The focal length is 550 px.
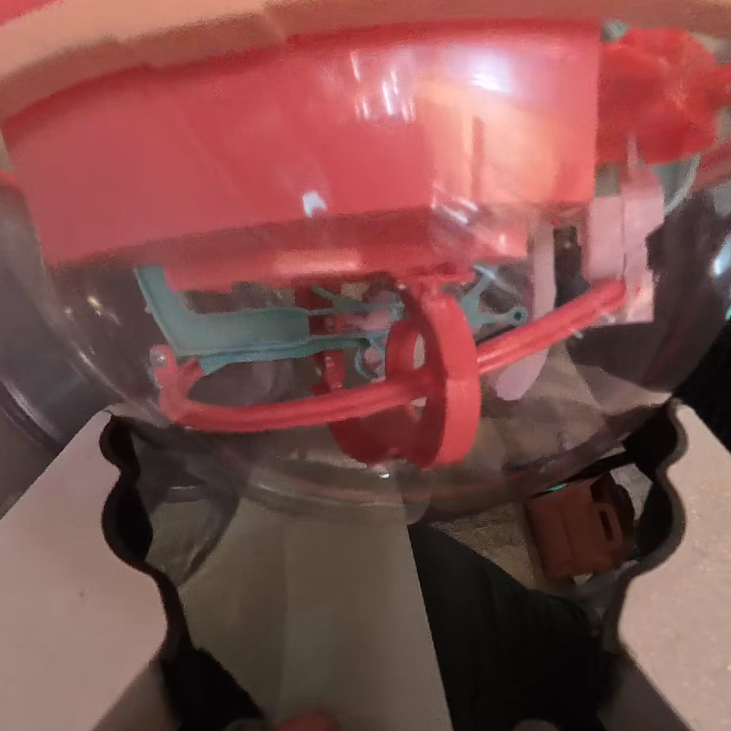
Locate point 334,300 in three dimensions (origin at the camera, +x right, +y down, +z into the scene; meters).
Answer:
(-0.004, -0.007, 0.073)

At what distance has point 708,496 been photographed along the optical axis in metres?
0.088

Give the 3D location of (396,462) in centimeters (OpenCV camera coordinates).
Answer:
(0.6, 1.7, 9.0)

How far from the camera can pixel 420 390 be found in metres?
0.077

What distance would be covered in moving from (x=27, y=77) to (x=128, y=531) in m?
0.067

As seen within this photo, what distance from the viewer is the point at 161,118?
63mm

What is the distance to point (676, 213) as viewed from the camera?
7.8 centimetres

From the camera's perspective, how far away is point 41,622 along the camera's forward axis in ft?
0.230

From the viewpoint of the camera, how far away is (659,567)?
74mm

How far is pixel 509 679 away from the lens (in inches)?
15.33

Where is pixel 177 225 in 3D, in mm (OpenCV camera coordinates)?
(-21, -15, 67)

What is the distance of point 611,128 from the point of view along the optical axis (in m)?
0.069

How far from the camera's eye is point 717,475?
9.3cm
